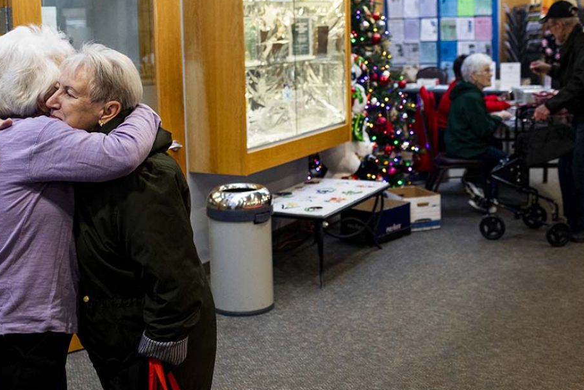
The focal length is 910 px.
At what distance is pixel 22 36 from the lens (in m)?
2.31

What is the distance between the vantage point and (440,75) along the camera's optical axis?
35.3 ft

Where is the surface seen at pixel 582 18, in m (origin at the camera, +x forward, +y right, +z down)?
(15.41, 4.93, -2.99)

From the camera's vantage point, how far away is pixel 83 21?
4951 millimetres

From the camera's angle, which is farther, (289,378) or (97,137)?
(289,378)

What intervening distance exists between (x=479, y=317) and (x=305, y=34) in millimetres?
2416

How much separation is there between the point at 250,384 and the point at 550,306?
6.56 ft

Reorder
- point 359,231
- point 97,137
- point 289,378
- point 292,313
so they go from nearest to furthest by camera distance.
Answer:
point 97,137
point 289,378
point 292,313
point 359,231

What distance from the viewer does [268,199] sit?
5133mm

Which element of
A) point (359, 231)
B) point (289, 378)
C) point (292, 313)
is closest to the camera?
point (289, 378)

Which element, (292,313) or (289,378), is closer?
(289,378)

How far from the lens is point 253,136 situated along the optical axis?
227 inches

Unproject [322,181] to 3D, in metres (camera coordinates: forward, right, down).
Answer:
(6.59, 0.22, -0.10)

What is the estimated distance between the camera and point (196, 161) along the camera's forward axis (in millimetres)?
5633

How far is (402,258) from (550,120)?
154 centimetres

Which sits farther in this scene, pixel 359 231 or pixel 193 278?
pixel 359 231

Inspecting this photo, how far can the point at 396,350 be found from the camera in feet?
15.0

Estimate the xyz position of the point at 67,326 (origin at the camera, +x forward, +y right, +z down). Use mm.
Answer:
(2360, -582, 340)

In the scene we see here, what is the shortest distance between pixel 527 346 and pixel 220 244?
1735 mm

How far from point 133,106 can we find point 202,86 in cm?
315

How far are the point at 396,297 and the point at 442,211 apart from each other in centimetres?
251

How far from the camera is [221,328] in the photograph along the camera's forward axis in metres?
4.95

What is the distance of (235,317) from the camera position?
16.8 ft
